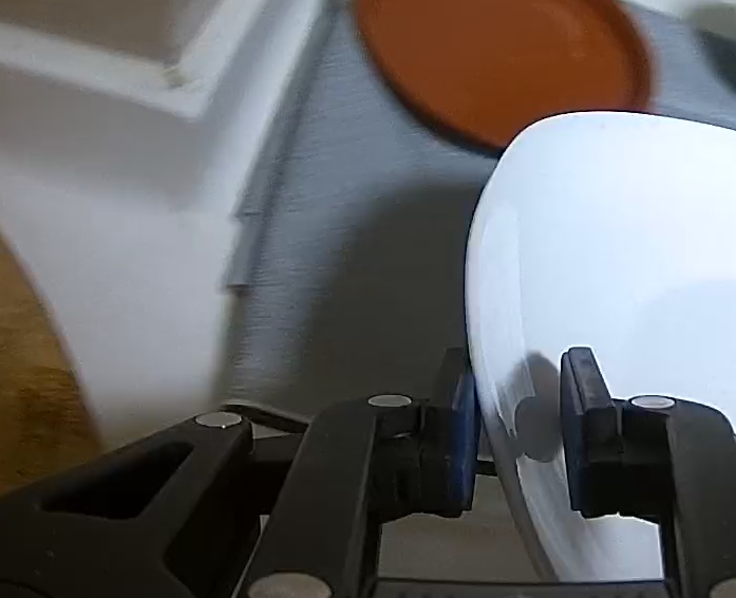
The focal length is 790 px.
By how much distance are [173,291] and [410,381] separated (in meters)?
0.09

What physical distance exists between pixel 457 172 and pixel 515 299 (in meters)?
0.15

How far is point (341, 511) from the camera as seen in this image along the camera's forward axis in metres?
0.08

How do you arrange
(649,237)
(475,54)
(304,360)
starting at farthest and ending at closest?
1. (475,54)
2. (304,360)
3. (649,237)

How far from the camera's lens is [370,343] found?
25.8 centimetres

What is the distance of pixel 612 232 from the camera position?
209 millimetres

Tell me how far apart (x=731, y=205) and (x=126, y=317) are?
7.99 inches

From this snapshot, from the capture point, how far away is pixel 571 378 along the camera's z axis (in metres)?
0.13

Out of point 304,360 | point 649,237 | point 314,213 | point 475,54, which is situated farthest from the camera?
point 475,54

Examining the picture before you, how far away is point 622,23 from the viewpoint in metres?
0.38

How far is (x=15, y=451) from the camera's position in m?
0.21

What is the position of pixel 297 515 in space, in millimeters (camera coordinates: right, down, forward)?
(-8, 22, 80)

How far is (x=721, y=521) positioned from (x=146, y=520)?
0.06 m

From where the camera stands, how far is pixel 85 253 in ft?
0.90

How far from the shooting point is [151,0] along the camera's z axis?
242 mm

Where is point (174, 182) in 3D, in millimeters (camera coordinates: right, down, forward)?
(-74, -42, 289)

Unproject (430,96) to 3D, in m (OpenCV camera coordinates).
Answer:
(0.026, -0.088, 0.333)

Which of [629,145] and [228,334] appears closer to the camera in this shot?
[629,145]

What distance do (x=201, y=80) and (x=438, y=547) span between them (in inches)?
6.65

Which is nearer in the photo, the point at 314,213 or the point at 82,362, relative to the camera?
the point at 82,362

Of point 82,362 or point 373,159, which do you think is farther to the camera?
point 373,159

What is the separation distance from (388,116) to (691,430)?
0.25 m

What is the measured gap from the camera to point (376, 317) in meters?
0.27
